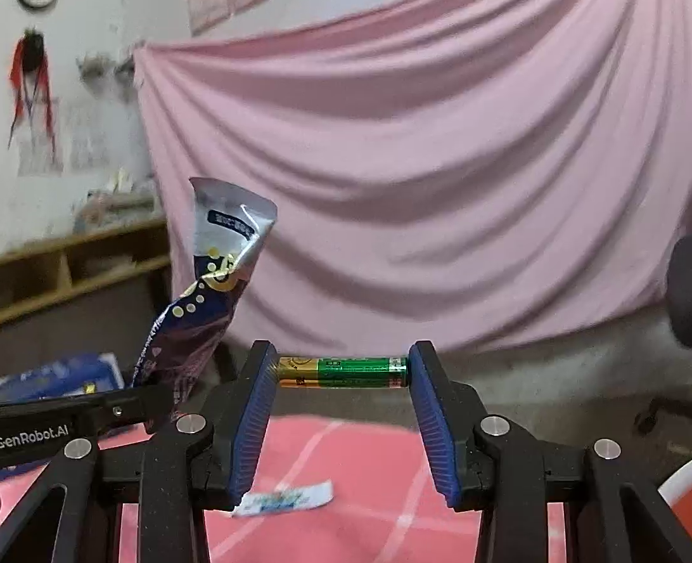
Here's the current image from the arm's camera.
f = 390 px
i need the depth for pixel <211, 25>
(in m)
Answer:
~1.083 meters
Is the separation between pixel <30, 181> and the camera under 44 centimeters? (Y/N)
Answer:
N
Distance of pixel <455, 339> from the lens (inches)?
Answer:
~38.3 inches
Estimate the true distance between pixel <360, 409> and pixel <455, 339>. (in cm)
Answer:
~42.6 centimeters
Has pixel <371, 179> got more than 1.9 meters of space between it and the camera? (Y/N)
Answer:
N
